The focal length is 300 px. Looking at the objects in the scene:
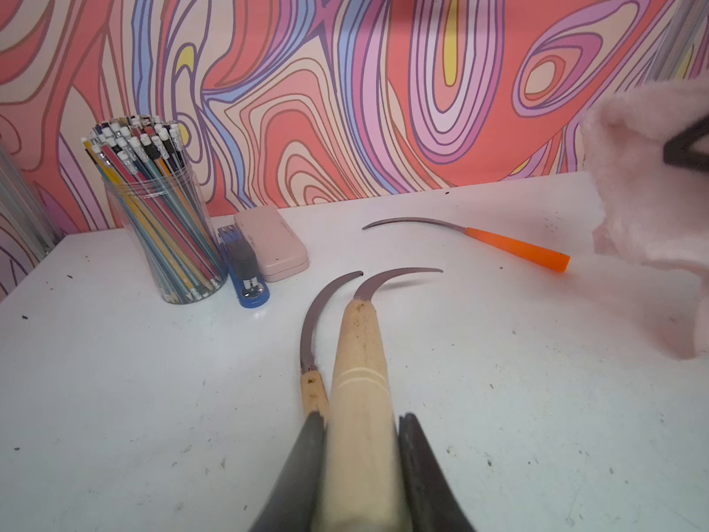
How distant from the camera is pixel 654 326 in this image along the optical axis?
331 millimetres

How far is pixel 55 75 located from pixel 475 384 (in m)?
0.675

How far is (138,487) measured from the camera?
0.229 metres

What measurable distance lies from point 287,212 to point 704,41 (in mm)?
826

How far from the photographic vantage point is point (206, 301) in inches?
14.87

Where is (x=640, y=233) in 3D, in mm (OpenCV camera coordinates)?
(243, -26, 251)

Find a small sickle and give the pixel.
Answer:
[359,359]

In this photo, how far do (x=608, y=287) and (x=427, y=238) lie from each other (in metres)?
0.239

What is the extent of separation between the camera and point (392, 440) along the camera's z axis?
0.078 metres

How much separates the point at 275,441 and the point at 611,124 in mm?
394

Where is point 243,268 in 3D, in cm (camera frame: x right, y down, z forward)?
(-12.8, 0.2, 34.3)

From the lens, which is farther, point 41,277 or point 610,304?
point 41,277

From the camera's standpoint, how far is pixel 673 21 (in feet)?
1.823

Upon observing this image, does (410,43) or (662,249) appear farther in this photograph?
(410,43)

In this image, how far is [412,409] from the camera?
0.880 feet

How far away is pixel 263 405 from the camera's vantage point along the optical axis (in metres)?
0.274

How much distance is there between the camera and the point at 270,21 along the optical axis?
45.0 cm
